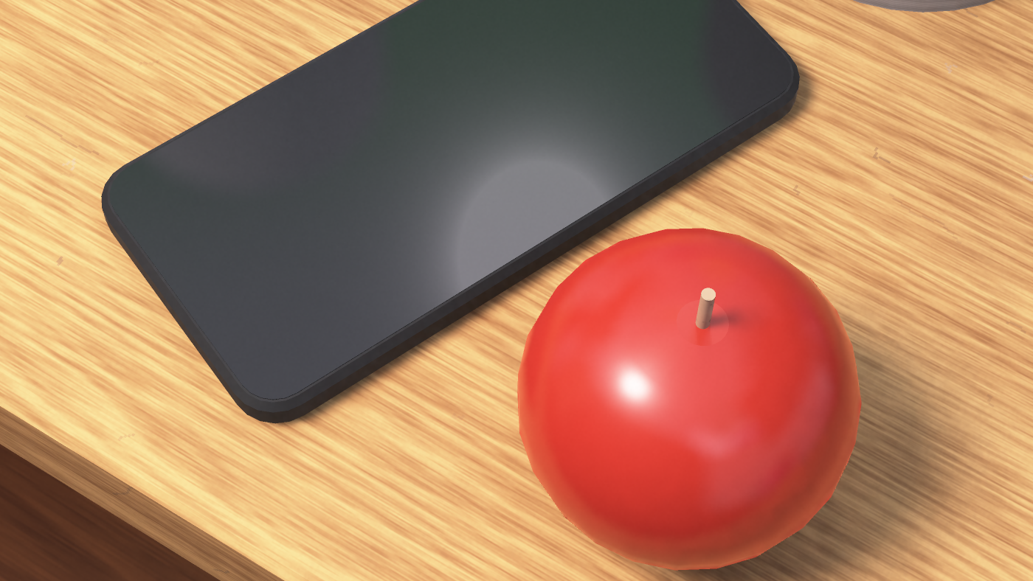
sensor-to-phone at (429,175) distance (cm) = 42.5
deeper object, the spot at (755,498) vs the spot at (566,111) = spot at (566,111)
the spot at (811,267) z-depth (cm) = 42.5
closer: the spot at (747,270) or the spot at (446,175) = spot at (747,270)
sensor-to-spot at (679,437) distance (cm) = 34.6
